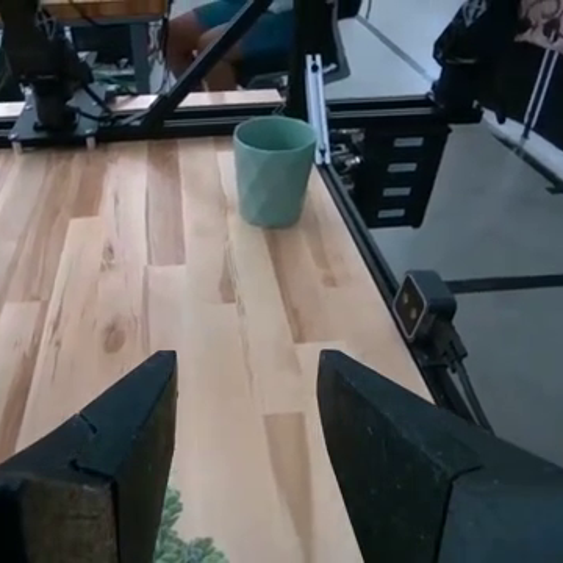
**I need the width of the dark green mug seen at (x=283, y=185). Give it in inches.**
3.1 inches

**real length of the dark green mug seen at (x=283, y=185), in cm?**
12.4 centimetres

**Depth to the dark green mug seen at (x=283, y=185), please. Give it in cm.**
53.5 centimetres

